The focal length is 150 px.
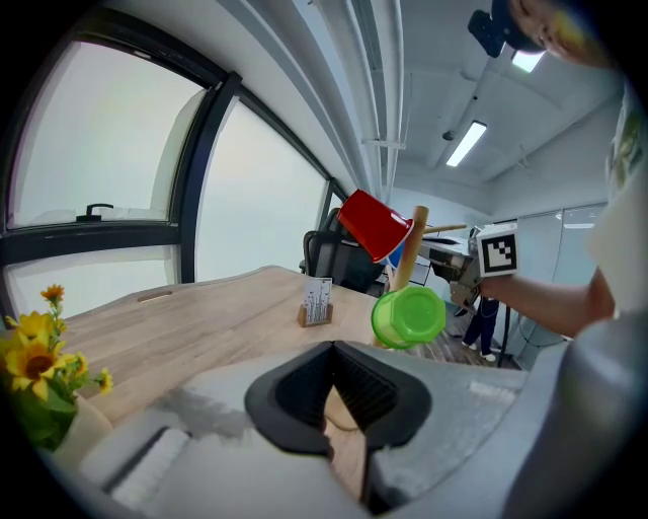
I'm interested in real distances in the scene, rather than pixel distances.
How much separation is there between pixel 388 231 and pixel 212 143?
92.4 centimetres

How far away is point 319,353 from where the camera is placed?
3.45 inches

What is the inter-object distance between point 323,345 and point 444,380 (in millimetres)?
75

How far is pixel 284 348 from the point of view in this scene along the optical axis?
0.33 m

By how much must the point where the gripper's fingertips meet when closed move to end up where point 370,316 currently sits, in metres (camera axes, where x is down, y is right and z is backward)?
(0.155, 0.155, -0.462)

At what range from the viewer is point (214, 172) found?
0.68 m

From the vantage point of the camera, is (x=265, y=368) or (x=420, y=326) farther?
(x=420, y=326)

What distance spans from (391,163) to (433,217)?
2191mm

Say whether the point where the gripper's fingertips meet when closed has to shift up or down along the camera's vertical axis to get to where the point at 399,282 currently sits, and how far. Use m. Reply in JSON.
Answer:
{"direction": "up", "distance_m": 0.029}

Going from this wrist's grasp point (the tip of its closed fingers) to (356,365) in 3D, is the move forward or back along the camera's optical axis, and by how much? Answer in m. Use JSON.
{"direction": "back", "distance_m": 0.033}

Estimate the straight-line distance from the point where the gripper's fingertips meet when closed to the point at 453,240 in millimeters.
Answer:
294

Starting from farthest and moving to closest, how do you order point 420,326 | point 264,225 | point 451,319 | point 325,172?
point 451,319
point 325,172
point 264,225
point 420,326

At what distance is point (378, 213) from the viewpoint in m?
0.16

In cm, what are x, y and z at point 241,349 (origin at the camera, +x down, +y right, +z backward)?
(19.0, -19.4, -28.7)

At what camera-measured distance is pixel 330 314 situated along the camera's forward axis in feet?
1.57

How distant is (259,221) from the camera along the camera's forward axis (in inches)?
44.80

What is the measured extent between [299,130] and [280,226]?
2.803ft

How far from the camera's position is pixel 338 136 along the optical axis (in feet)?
3.85

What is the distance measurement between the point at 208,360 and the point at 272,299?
1.053 feet

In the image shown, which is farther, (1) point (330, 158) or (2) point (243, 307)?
(1) point (330, 158)

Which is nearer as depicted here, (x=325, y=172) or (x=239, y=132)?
(x=239, y=132)

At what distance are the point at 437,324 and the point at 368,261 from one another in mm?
813

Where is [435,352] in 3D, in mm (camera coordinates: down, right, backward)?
(1078, 1305, -1482)

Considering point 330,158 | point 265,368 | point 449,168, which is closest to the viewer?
point 265,368

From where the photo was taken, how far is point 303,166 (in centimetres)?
140.8

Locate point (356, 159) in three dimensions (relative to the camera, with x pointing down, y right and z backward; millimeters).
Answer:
(-1298, 351, -1670)

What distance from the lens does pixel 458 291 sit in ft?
0.74
